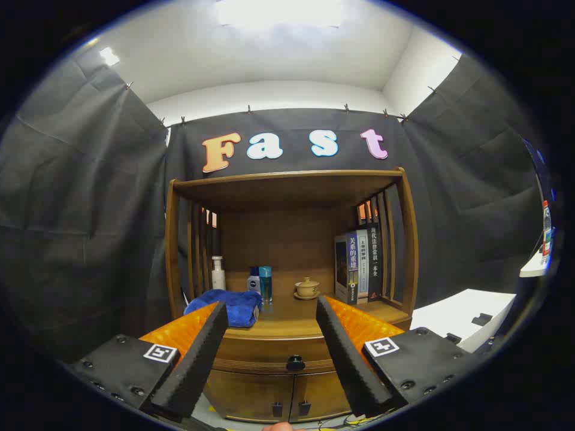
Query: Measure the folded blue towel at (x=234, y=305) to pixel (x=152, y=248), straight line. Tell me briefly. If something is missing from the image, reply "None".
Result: Approximately 87.0 cm.
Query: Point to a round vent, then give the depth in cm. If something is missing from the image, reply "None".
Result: None
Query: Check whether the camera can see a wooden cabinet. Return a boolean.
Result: true
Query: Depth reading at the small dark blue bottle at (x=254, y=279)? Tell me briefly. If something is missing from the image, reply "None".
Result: Looks like 67.0 cm.
